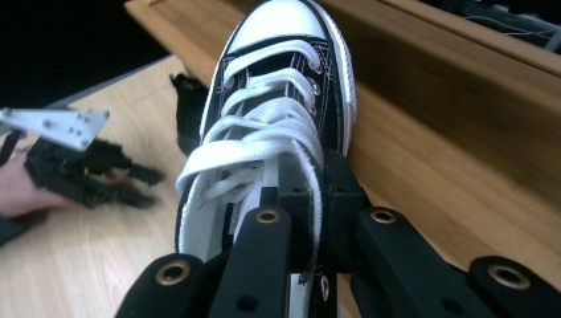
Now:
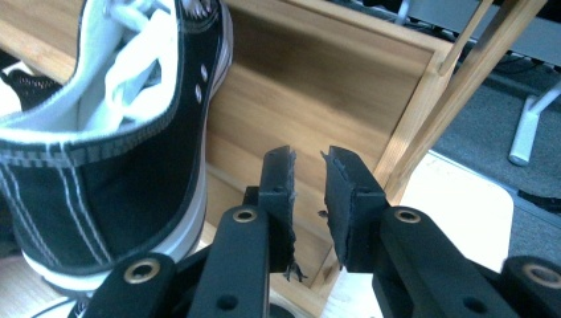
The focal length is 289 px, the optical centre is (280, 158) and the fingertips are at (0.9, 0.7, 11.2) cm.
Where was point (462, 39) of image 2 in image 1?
out of view
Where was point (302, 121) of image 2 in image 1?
[473, 193]
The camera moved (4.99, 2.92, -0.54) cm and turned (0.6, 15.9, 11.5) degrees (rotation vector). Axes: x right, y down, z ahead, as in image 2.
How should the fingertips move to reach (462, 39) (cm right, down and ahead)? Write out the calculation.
Match in image 1: out of view, so can't triangulate
Depth by eye ≈ 21.2 cm
Right of the camera ≈ 13.5 cm
Down from the camera ≈ -8.9 cm
From the fingertips = (right, down, depth) - fingertips = (13.5, -8.9, 21.2) - (0.9, 0.7, 11.2) = (12.6, -9.6, 10.0) cm
Would closing now pinch that exact spot? no
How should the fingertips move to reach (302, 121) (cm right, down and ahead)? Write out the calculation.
Match in image 1: (473, 193)
Lens distortion: small
Corrected for the turn = (473, 193) rotated by (-0.6, -15.9, -11.5) degrees = (376, 165)
Disparity in x = 376 - 302 = 74 px
Pixels from centre = 376 - 280 = 96 px
Depth = (focal length * move right - pixels from centre * move ahead) / disparity = (289 * 4.99 - 96 * (-0.54)) / 74 = (1442.11 - (-51.84)) / 74 = 1493.95 / 74 = 20.2 cm
Right of the camera = (x - centre x) * depth / focal length = (302 - 280) * 20.2 / 289 = 1.5 cm
Down from the camera = (y - centre y) * depth / focal length = (121 - 158) * 20.2 / 289 = -2.6 cm
From the fingertips = (right, down, depth) - fingertips = (1.5, -2.6, 20.2) - (0.9, 0.7, 11.2) = (0.6, -3.3, 9.0) cm
Would closing now pinch that exact spot? no
